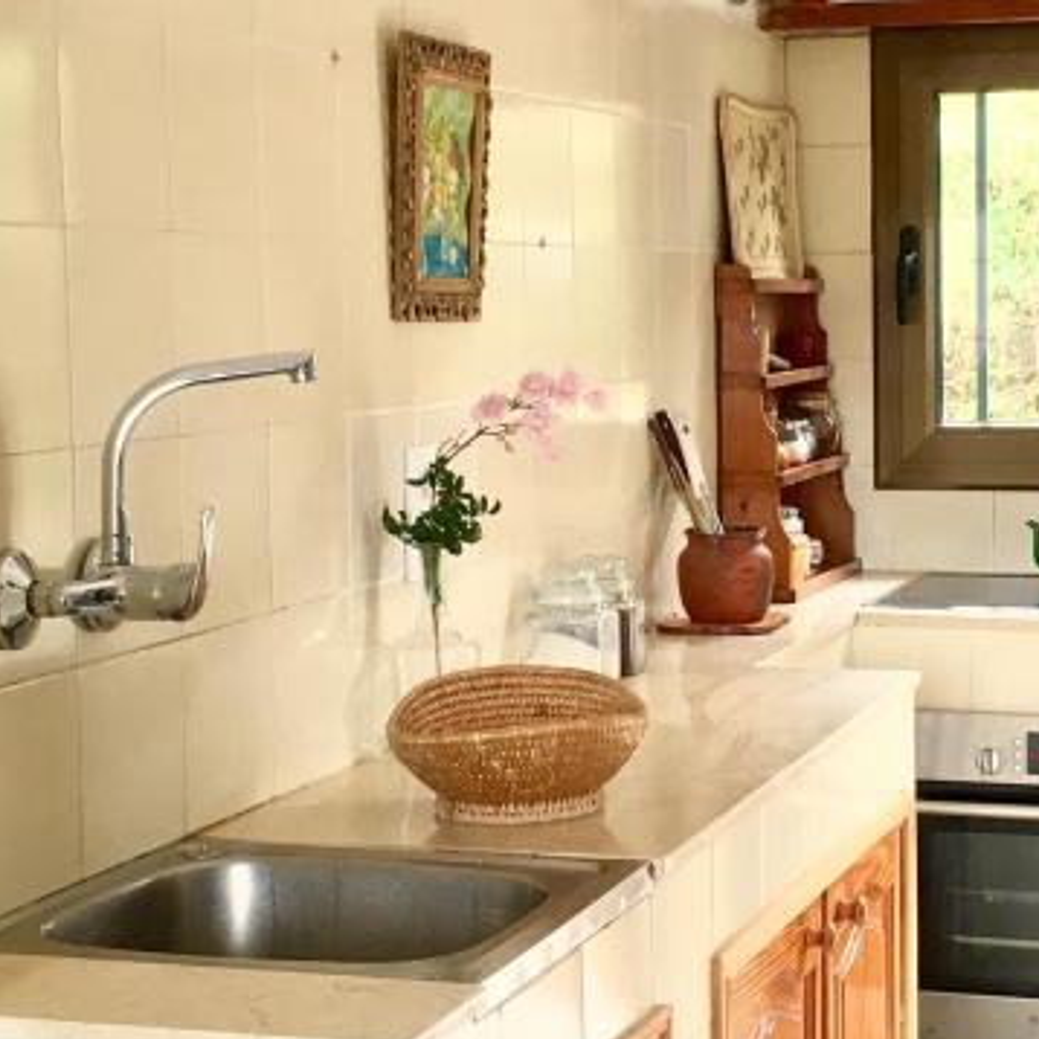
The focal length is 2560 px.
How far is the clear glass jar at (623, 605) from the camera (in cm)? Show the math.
Edge pixels: (609, 556), (639, 673)
Real span ~ 17.7 cm
Apparent span = sqrt((639 - 609)**2 + (673 - 556)**2) = 121 px
Depth = focal length * real span / apparent span = 2560 * 17.7 / 121 = 374.5 cm
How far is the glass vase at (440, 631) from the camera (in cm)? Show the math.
Edge pixels: (407, 547), (407, 691)
Real span ~ 18.3 cm
Apparent span = 691 - 547 = 144 px
Depth = focal length * real span / apparent span = 2560 * 18.3 / 144 = 325.3 cm
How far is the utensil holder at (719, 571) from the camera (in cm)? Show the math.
Edge pixels: (728, 527), (728, 626)
Real span ~ 15.9 cm
Apparent span = 626 - 527 = 99 px
Depth = focal length * real span / apparent span = 2560 * 15.9 / 99 = 411.2 cm
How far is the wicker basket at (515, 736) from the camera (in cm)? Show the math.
Edge pixels: (385, 737), (644, 737)
Real span ~ 27.8 cm
Apparent span = 644 - 385 = 259 px
Depth = focal length * real span / apparent span = 2560 * 27.8 / 259 = 274.8 cm
